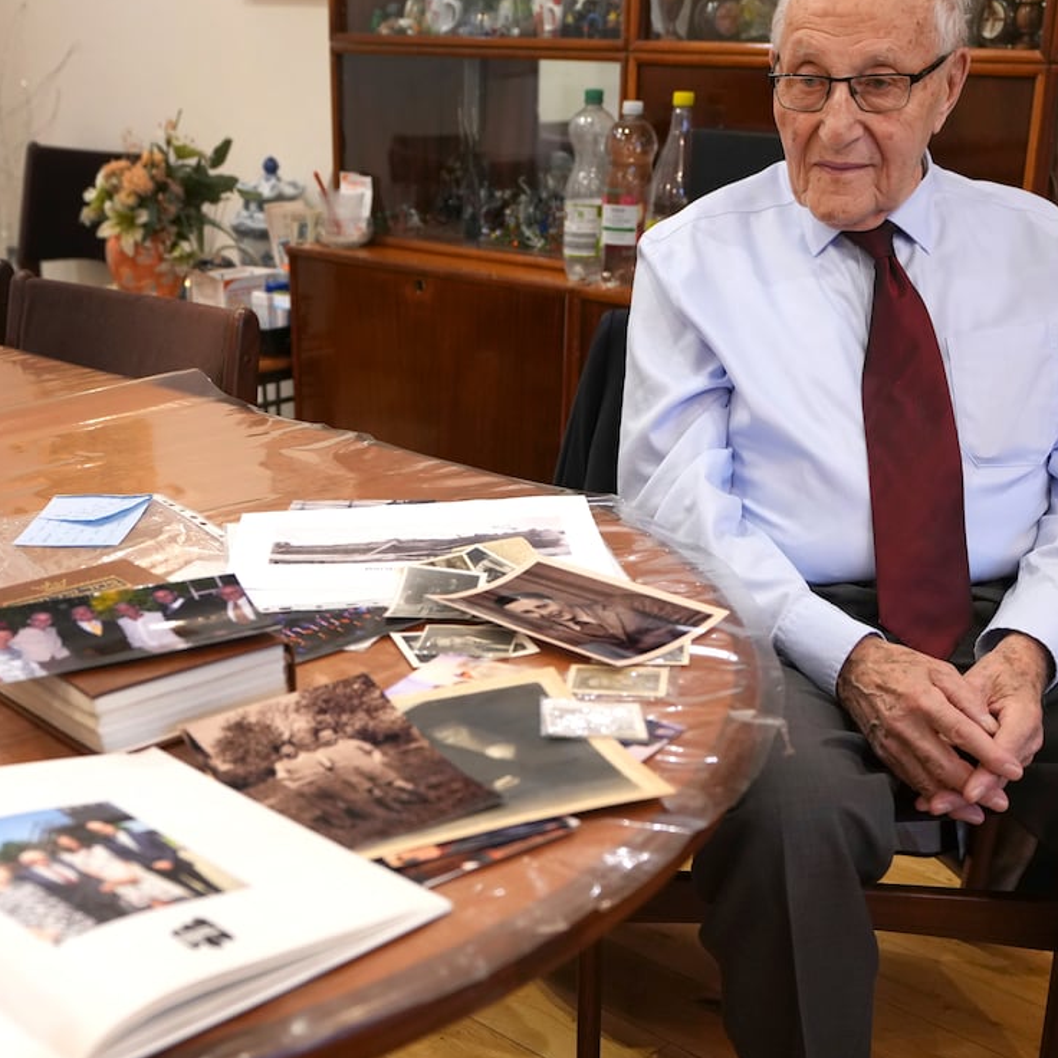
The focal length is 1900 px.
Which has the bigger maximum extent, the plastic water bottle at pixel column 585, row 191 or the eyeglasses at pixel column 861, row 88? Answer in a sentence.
The bigger of the two, the plastic water bottle at pixel column 585, row 191 or the eyeglasses at pixel column 861, row 88, is the plastic water bottle.

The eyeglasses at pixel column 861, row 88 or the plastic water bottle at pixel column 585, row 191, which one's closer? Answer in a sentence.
Looking at the plastic water bottle at pixel column 585, row 191 and the eyeglasses at pixel column 861, row 88, the camera sits closer to the eyeglasses.

